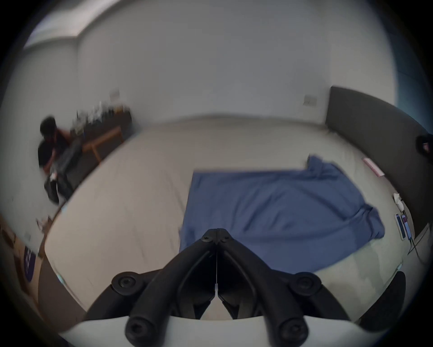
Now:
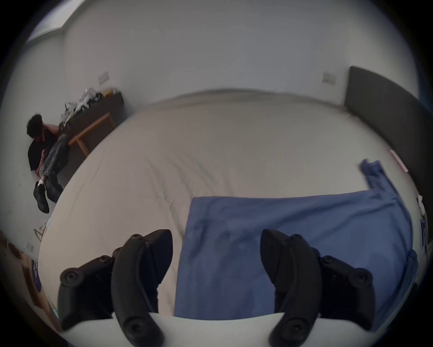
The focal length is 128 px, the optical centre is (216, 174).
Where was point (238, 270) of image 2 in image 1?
[209, 221]
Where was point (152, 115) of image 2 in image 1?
[159, 135]
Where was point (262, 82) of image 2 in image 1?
[249, 108]
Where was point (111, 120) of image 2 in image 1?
[121, 134]
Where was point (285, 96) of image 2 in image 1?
[268, 119]
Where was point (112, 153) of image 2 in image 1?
[130, 162]
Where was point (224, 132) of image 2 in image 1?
[211, 152]
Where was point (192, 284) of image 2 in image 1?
[184, 228]
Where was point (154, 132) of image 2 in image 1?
[162, 149]
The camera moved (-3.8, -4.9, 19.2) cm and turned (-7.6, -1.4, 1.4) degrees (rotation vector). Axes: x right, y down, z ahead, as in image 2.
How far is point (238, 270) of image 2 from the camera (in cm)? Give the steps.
In image 1: (209, 221)
Lens distortion: too large to triangulate
Depth by eye ≈ 14.0 cm
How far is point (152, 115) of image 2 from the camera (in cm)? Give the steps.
In image 1: (159, 135)
Lens distortion: too large to triangulate
Depth by eye ≈ 67.0 cm
